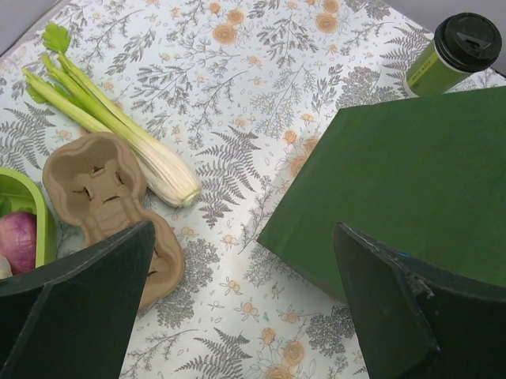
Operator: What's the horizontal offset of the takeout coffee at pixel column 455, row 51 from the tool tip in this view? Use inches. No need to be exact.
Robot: right by 11 in
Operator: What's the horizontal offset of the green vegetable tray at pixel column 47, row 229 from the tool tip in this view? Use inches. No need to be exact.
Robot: left by 9 in
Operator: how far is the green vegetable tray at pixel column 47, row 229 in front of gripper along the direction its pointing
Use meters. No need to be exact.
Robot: around 0.10 m
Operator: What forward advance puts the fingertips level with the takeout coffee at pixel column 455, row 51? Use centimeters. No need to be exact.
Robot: around 33 cm
